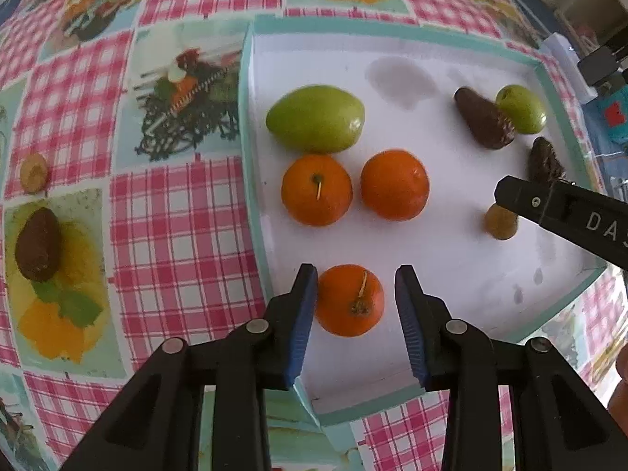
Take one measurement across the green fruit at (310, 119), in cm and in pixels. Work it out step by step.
Physical size ≈ 5.3 cm
Edge pixels: (265, 119), (364, 119)
Apparent size = 364 − 265 = 99 px
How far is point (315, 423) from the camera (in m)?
0.10
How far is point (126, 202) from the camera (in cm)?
12.9
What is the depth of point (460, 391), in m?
0.05
